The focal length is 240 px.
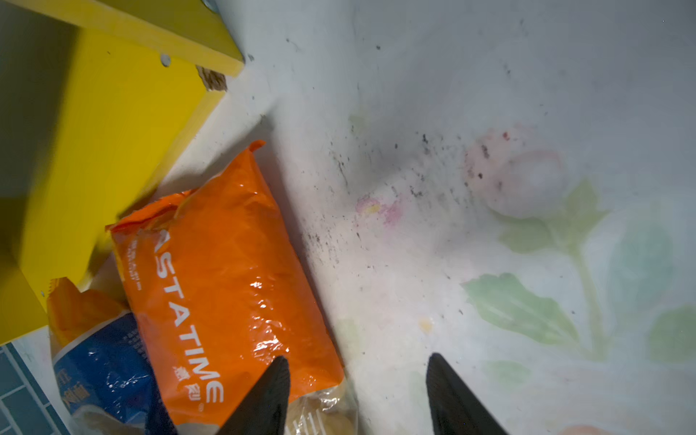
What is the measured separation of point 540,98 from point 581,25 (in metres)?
0.024

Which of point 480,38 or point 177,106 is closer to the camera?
point 480,38

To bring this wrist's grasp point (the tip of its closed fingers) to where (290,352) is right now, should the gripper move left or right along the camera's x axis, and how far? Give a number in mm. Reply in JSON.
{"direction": "left", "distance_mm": 35}

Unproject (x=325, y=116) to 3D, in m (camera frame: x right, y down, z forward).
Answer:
(-0.015, -0.056, 0.136)

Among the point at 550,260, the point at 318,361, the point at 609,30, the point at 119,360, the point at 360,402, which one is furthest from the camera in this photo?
the point at 119,360

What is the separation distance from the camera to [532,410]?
0.131 meters

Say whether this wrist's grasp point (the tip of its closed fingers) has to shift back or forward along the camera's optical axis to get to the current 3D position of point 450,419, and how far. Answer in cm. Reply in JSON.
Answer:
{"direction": "back", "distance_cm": 2.4}

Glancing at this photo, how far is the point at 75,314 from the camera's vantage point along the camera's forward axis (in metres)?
0.215

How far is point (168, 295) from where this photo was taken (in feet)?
0.475

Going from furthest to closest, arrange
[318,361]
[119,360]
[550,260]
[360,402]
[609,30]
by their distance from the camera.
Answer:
[119,360]
[360,402]
[318,361]
[550,260]
[609,30]

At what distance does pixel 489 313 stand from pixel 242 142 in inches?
6.88

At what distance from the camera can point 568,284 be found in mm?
111

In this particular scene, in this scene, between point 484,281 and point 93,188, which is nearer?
point 484,281

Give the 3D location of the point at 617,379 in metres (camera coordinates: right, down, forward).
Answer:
(0.122, 0.067, 0.113)

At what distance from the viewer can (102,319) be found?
22.3 centimetres

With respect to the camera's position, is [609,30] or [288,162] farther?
[288,162]

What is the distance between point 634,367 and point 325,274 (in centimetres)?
15.6

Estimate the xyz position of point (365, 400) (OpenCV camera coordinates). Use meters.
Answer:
(0.008, 0.117, 0.176)

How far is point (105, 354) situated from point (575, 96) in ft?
1.159

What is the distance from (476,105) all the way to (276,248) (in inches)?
4.71

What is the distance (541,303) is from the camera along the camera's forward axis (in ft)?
0.385

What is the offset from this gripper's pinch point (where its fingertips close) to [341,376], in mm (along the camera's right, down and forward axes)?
(-7, 44, 69)

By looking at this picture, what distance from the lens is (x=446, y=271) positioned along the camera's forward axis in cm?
13.1

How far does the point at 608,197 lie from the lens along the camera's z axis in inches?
3.88

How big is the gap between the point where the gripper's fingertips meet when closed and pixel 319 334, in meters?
0.061

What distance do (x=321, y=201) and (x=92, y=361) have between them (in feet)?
0.790

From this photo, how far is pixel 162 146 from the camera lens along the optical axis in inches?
6.91
